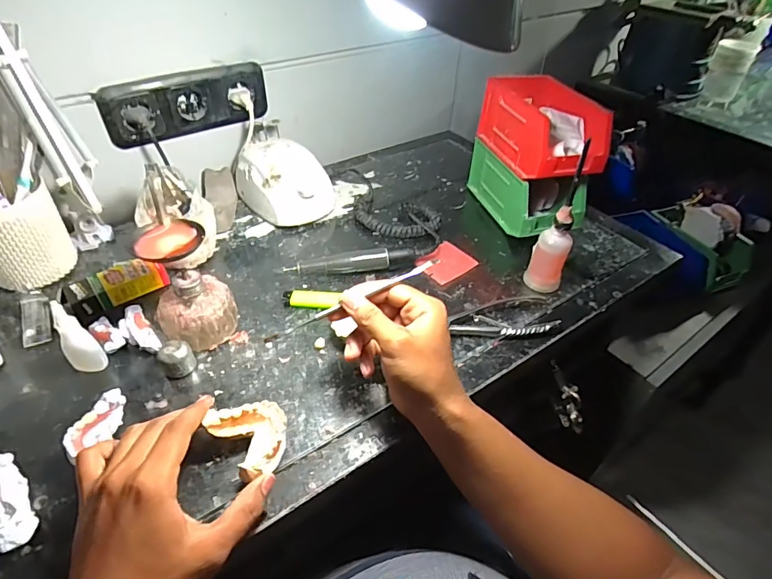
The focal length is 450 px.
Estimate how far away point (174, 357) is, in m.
0.435
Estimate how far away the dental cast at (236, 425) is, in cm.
37.7
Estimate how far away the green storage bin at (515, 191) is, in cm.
67.0
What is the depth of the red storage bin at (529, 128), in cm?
61.9
